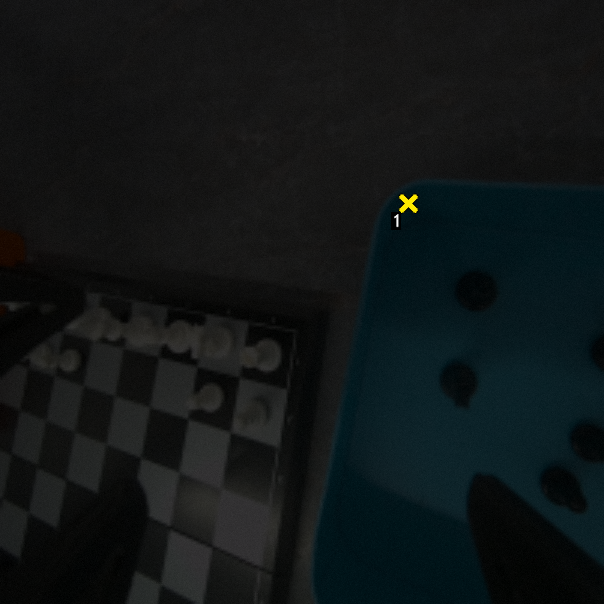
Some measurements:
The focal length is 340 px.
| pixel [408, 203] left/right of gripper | right |
